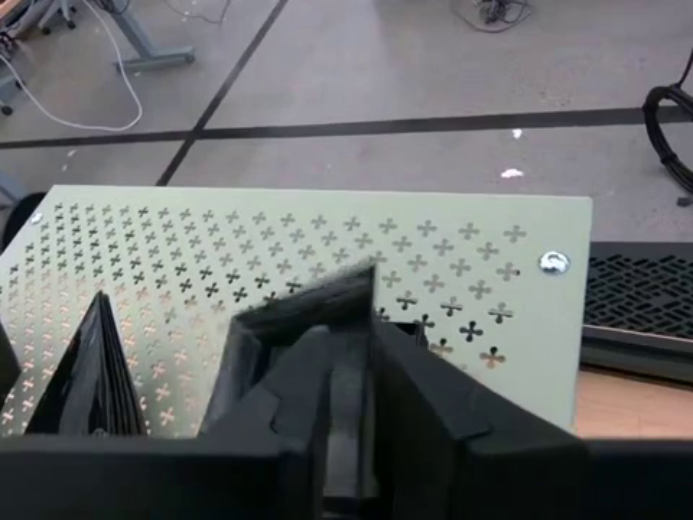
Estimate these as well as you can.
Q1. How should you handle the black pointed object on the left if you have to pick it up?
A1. Approach it slowly and grip it gently by its sides, keeping clear of the pointed tip.

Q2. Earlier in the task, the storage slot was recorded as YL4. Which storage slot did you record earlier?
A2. The storage slot recorded earlier was YL4.

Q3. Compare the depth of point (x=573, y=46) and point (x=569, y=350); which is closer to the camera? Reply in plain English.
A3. Looks like point (x=569, y=350).

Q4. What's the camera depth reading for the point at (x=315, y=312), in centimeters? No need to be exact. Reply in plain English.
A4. I'd estimate 14 centimetres.

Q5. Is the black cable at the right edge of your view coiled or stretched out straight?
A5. It is coiled into a loop.

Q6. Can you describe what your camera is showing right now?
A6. I see a pale green panel perforated with small cross-shaped holes, dark objects and gripper parts in front of it, and a grey floor with dark lines and some cables behind.

